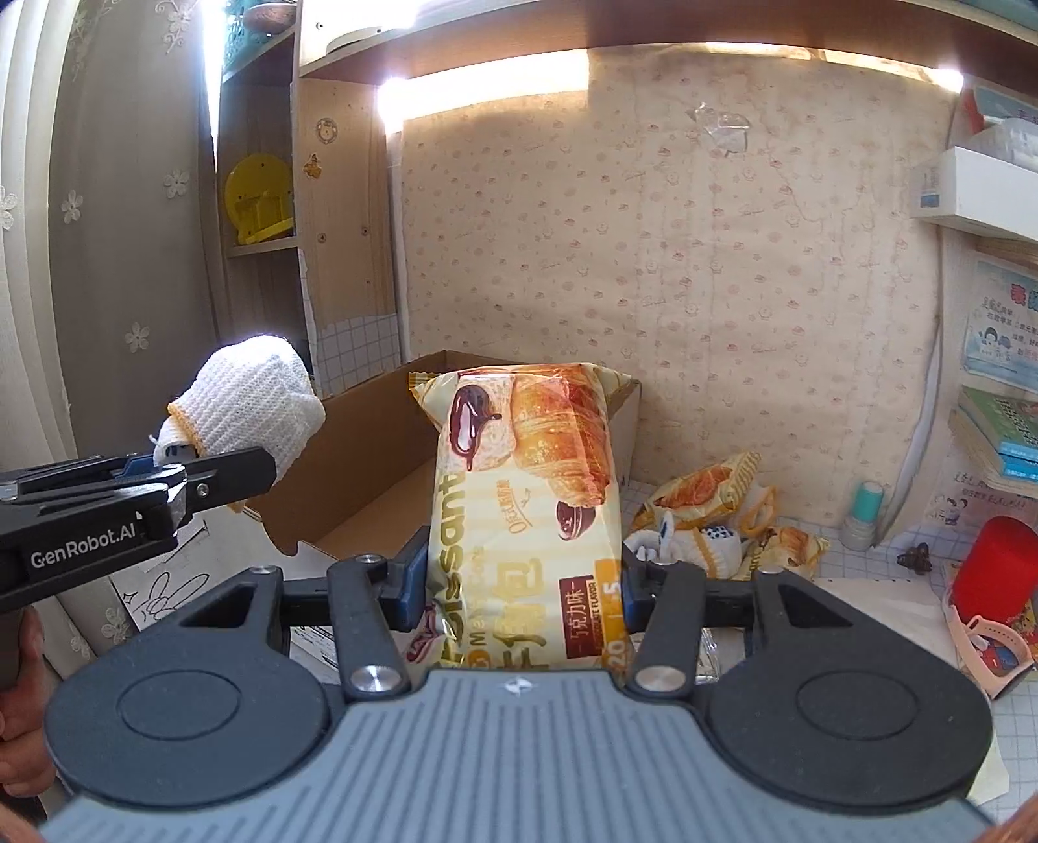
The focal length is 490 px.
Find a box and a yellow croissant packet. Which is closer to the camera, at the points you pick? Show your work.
Box: at (377, 453), depth ≈ 45.6 cm
Yellow croissant packet: at (526, 493), depth ≈ 11.4 cm
Compare the depths: 11.4 < 45.6
Closer to the camera: yellow croissant packet
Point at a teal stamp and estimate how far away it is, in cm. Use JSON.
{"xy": [867, 519], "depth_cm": 35.3}
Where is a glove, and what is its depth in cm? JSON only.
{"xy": [253, 408], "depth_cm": 18.4}
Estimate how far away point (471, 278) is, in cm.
50.5
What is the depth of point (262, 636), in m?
0.061
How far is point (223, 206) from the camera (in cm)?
50.9
